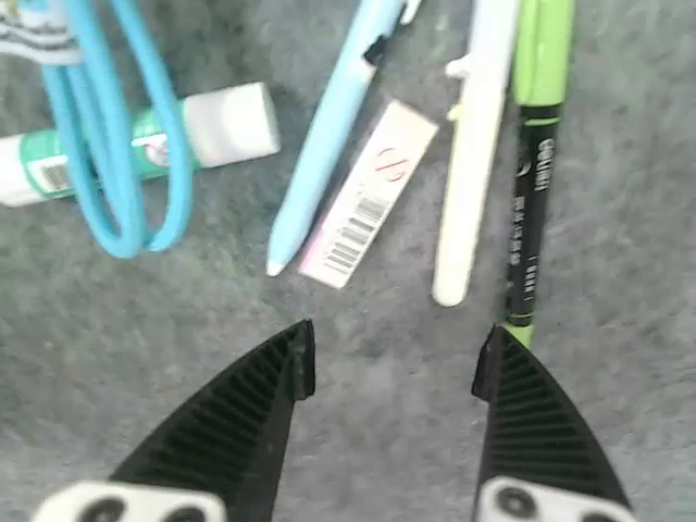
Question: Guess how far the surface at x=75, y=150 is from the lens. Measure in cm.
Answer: 13.4

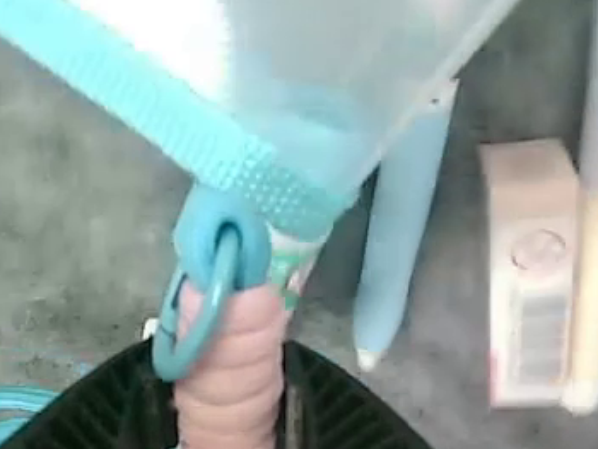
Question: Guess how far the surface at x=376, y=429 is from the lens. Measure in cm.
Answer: 10.9

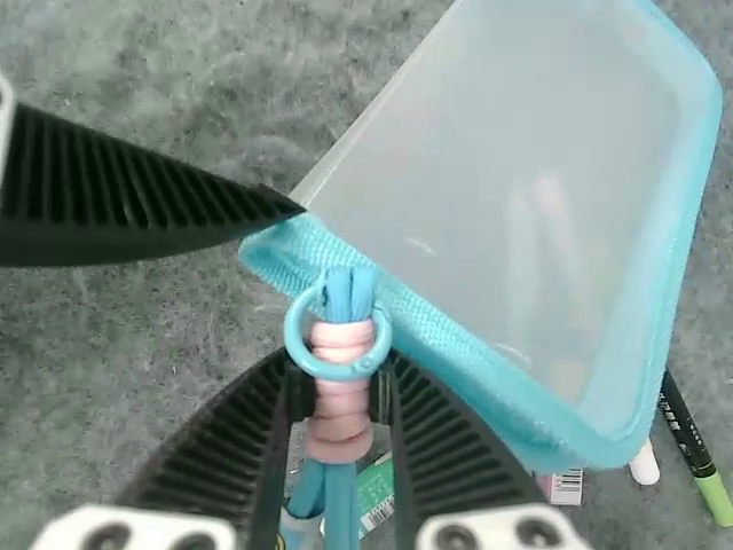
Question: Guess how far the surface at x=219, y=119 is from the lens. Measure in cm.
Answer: 21.3

